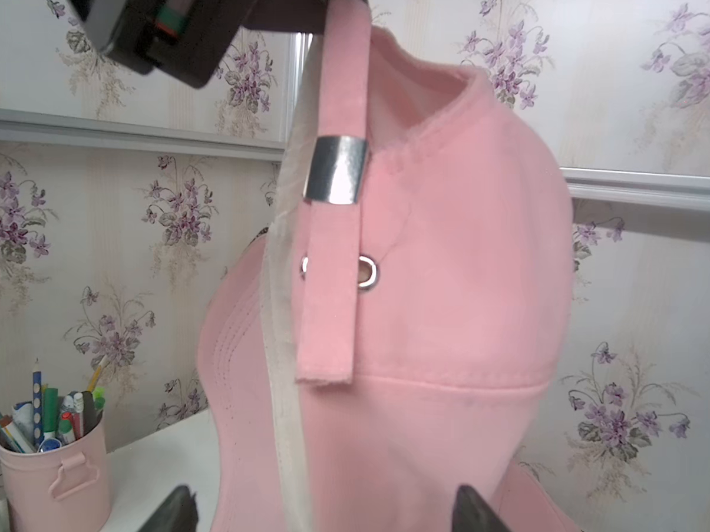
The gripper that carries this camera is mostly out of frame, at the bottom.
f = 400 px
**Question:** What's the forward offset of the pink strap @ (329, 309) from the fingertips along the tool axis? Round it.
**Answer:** 4 cm.

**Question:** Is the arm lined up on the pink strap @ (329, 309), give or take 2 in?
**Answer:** Yes.

